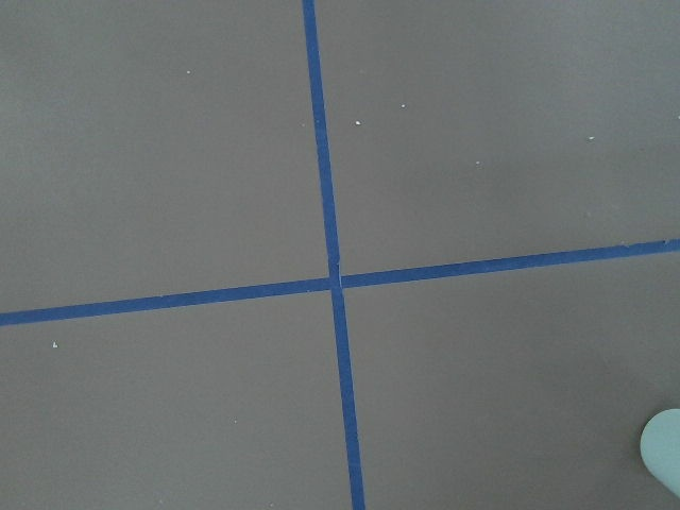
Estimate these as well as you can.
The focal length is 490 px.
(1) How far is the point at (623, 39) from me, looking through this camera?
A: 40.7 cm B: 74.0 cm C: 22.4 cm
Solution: A: 40.7 cm
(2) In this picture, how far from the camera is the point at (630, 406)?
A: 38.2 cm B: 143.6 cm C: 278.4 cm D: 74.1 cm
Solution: A: 38.2 cm
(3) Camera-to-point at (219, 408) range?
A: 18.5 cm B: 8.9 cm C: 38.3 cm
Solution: C: 38.3 cm
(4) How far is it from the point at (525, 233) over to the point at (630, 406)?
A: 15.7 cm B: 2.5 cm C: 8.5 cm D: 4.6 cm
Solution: A: 15.7 cm
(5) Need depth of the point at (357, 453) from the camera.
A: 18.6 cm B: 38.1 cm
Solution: B: 38.1 cm
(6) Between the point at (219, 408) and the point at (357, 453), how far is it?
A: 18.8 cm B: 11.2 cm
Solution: B: 11.2 cm
